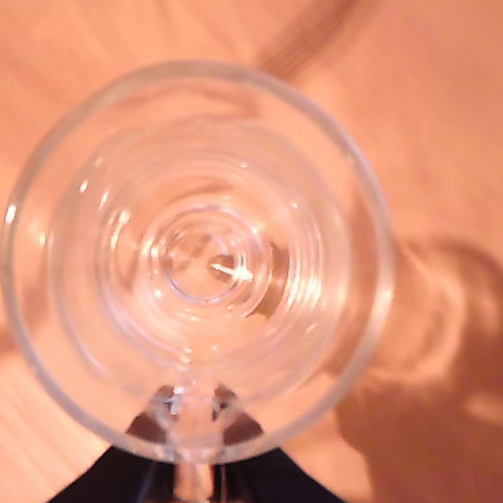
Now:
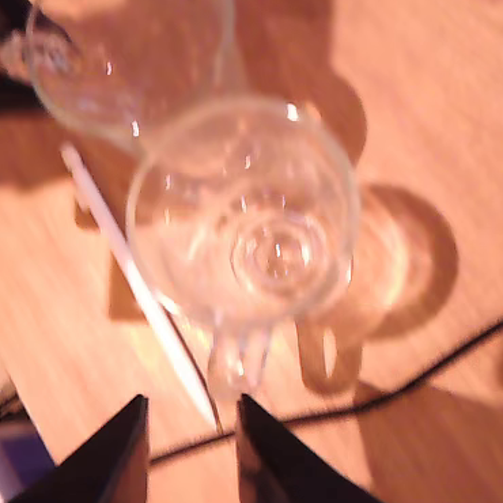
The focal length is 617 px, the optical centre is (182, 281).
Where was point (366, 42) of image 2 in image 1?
out of view
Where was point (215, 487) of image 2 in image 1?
out of view
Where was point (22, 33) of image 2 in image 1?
out of view
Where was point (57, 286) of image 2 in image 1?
out of view
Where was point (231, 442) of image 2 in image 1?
out of view
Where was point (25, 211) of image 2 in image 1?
out of view
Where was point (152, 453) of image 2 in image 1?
out of view
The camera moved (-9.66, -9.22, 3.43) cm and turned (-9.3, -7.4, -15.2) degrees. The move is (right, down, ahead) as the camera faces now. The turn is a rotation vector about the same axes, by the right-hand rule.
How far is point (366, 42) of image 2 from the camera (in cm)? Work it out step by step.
Same point in image 1: out of view, so can't triangulate
Depth ≈ 27.0 cm
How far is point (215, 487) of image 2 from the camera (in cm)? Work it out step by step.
Same point in image 1: out of view, so can't triangulate
Depth ≈ 27.0 cm
